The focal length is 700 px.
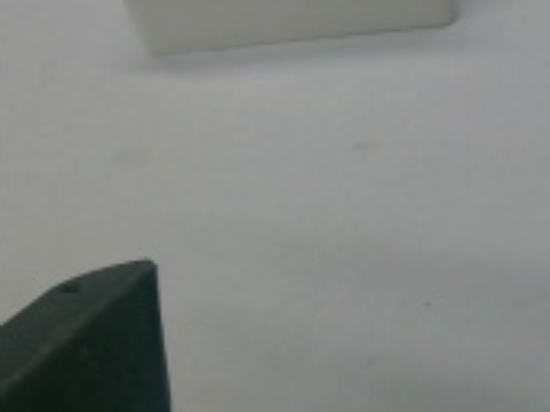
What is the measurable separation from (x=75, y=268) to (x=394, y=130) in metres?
0.080

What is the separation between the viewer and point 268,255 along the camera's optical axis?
0.158 m

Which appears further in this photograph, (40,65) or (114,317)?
(40,65)

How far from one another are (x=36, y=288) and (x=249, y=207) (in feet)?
0.163

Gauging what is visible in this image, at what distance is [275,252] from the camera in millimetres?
158

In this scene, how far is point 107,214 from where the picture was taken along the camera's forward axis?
177mm

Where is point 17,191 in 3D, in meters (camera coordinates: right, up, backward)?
(-0.061, 0.003, -0.190)

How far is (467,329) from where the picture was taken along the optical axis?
5.30 inches

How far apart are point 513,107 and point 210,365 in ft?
0.304

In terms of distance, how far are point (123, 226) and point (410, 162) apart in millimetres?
68

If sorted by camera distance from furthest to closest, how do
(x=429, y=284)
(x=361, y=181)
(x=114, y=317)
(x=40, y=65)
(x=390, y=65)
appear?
(x=40, y=65)
(x=390, y=65)
(x=361, y=181)
(x=429, y=284)
(x=114, y=317)

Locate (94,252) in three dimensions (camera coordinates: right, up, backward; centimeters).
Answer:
(-3.9, -1.1, -17.1)

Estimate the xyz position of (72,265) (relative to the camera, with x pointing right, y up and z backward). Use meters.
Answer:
(-0.044, -0.014, -0.171)

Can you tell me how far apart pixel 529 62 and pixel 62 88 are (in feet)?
0.415

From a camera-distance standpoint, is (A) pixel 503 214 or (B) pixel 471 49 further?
(B) pixel 471 49

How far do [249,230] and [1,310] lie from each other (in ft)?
0.184

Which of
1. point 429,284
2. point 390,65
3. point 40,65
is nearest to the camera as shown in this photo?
point 429,284

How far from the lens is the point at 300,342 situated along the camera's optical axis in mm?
144

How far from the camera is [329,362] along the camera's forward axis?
13.9 centimetres

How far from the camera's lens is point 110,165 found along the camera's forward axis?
187 millimetres

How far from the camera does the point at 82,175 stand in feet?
0.615

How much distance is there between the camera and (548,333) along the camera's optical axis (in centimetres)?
12.9

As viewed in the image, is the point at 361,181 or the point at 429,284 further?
the point at 361,181
